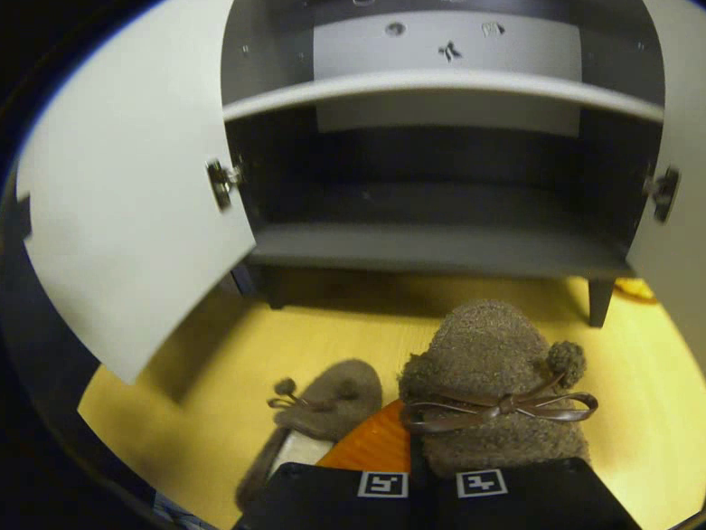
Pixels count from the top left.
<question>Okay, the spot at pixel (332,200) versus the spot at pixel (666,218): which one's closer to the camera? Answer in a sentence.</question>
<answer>The spot at pixel (666,218) is closer to the camera.</answer>
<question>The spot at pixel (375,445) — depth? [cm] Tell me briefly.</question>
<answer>Looks like 9.1 centimeters.</answer>
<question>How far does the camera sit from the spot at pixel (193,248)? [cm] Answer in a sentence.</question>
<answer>Its depth is about 26.6 centimeters.</answer>
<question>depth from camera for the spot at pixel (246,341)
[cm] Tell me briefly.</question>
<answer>Maybe 38.5 centimeters.</answer>
